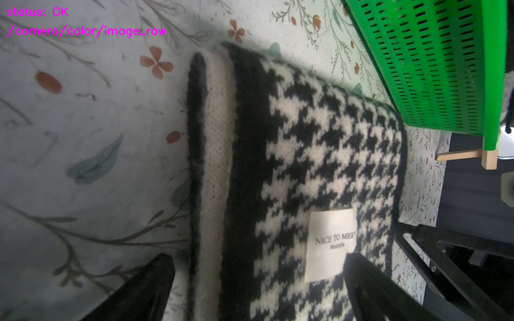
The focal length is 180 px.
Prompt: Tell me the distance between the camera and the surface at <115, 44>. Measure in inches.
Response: 3.3

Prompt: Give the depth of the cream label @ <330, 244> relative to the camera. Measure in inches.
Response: 4.7

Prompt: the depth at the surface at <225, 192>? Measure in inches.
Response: 3.0

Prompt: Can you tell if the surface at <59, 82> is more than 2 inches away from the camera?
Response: Yep.

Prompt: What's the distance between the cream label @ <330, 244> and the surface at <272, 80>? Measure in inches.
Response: 4.0

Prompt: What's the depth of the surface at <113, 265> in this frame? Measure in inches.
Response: 3.5

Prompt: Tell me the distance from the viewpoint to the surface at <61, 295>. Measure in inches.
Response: 3.1

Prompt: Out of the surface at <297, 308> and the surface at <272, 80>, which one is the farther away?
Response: surface at <297, 308>

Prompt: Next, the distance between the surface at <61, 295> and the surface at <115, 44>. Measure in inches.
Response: 4.2

